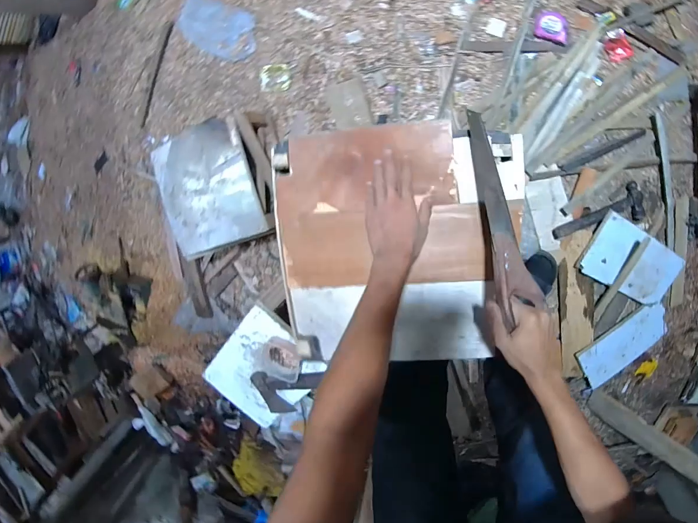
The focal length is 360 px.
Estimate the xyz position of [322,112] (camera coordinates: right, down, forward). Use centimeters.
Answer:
(-8.1, -39.1, 90.4)

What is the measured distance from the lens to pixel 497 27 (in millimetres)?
687

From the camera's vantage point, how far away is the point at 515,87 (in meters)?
0.721

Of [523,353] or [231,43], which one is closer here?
[523,353]

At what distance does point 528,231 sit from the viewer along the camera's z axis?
839 mm

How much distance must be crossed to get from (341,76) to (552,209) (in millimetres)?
644

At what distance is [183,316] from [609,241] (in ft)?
4.659

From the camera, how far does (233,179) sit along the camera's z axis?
832 millimetres

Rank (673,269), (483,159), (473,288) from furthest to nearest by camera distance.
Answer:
(673,269) → (473,288) → (483,159)

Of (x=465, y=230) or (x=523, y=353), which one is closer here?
(x=523, y=353)

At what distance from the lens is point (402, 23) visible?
751mm

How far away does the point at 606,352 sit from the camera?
855mm

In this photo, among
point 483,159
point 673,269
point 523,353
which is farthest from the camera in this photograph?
point 673,269

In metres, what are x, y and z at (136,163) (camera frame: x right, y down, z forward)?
(-0.847, -0.348, 1.196)

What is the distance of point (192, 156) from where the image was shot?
2.806ft

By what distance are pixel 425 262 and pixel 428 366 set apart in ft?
1.045

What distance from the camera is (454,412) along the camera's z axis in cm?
113.1

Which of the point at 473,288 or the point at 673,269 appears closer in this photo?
the point at 473,288

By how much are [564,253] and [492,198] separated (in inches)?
20.35

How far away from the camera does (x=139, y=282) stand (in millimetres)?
1230

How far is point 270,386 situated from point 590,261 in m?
0.865

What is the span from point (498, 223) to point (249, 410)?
788 mm

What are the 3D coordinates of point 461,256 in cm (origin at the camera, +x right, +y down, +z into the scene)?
(17.7, -0.6, 55.5)
